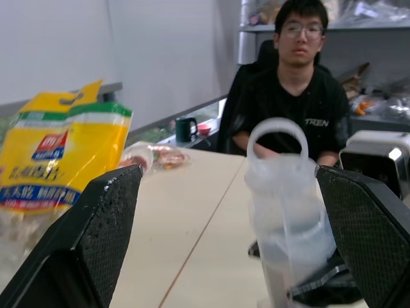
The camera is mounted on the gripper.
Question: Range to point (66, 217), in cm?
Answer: 6.4 cm

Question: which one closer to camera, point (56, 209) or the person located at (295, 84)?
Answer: point (56, 209)

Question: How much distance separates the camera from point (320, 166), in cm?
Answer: 9.8 cm

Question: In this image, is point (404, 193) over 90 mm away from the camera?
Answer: yes

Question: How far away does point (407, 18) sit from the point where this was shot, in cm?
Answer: 112.1 cm

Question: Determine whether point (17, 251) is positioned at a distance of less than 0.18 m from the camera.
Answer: no

